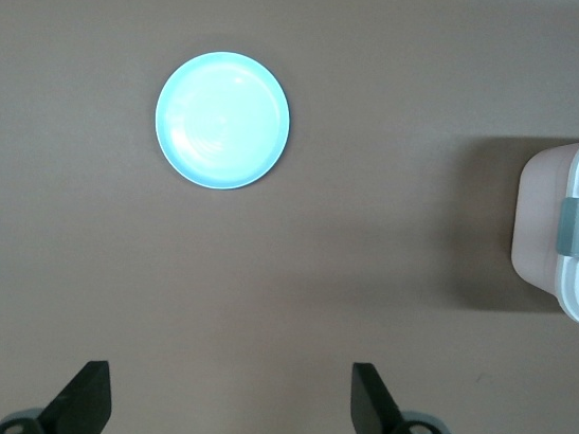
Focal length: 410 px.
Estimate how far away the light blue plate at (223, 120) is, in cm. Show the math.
Real size ≈ 18.5 cm
Opposite edges: (174, 168), (269, 73)
Apparent size = √((269 - 174)² + (168 - 73)²) = 134 px
Distance = focal length · real size / apparent size = 410 · 18.5 / 134 = 56.6 cm
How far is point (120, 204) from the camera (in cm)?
59.8
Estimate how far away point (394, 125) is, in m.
0.581
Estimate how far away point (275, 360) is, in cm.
62.9
